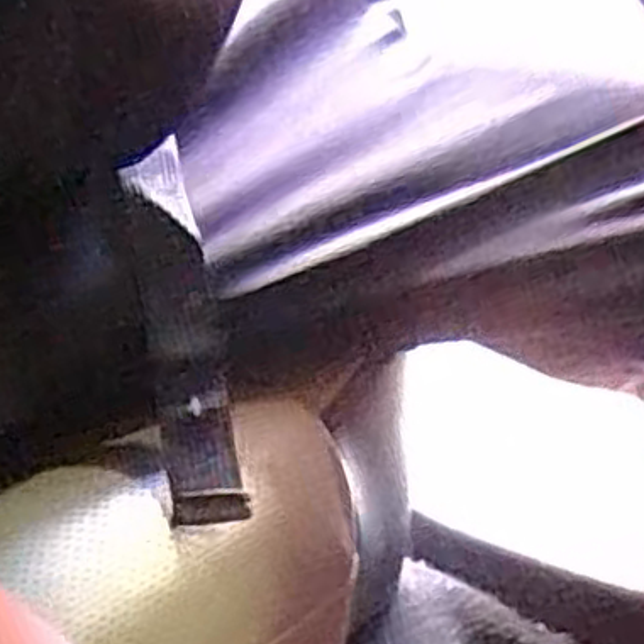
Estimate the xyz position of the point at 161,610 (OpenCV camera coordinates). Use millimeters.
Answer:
(-51, 93, 346)

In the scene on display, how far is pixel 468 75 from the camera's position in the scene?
515 mm

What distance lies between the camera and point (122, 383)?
0.366 m

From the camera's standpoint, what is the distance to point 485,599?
2.005 ft

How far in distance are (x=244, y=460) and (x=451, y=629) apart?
27.4cm

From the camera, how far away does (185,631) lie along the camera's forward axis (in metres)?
0.351

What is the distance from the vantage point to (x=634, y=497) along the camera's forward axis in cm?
77.9

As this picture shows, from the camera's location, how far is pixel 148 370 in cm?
36.9

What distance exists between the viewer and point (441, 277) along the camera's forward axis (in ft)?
1.483

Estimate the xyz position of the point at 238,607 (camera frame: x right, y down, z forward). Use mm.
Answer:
(-28, 96, 364)

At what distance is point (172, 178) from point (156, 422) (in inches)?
3.45

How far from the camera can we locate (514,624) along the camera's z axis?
603 millimetres

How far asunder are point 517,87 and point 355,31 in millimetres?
77

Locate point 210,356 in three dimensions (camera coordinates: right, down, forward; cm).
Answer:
(-3.8, 1.2, 37.6)

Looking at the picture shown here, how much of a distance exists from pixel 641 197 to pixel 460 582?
0.264 meters

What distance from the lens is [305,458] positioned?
0.400 metres
